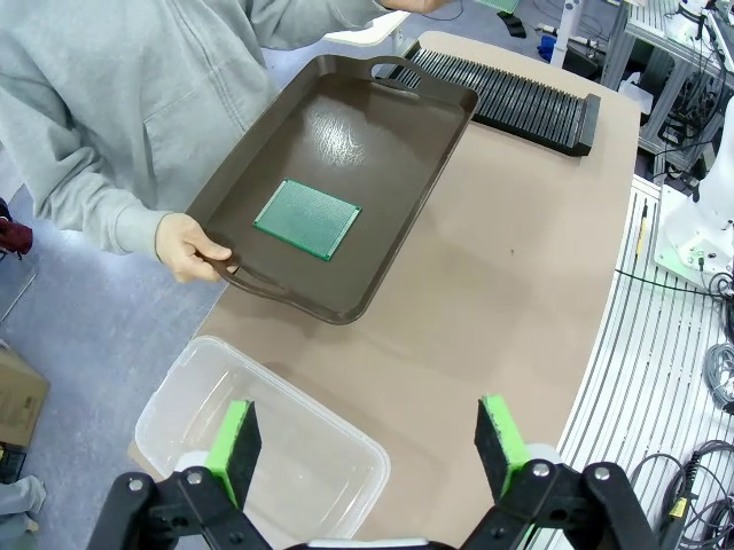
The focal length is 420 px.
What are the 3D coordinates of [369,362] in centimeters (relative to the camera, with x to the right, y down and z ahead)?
(0.4, 12.2, 61.3)

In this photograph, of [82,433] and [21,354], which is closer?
[82,433]

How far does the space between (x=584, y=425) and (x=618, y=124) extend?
657 millimetres

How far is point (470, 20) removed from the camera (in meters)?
2.364

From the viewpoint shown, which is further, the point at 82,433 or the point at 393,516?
the point at 82,433

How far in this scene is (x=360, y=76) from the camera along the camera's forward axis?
2.116 ft

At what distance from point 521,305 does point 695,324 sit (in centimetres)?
48.7

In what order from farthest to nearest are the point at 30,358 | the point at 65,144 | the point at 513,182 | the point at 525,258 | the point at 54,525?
1. the point at 30,358
2. the point at 54,525
3. the point at 513,182
4. the point at 525,258
5. the point at 65,144

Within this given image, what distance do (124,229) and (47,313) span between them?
174.9cm

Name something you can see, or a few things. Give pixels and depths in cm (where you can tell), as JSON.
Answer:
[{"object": "box", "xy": [231, 371]}, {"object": "tray", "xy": [379, 150], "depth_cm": 57.9}]

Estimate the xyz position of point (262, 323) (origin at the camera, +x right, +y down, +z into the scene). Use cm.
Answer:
(-17.0, 6.9, 65.4)

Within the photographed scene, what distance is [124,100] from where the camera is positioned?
495 millimetres

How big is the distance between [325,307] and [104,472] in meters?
1.539

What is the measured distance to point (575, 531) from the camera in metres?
0.085

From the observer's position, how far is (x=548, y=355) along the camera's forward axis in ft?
1.940

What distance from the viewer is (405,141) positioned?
578mm

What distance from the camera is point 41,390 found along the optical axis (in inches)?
57.34

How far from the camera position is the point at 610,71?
149.6cm
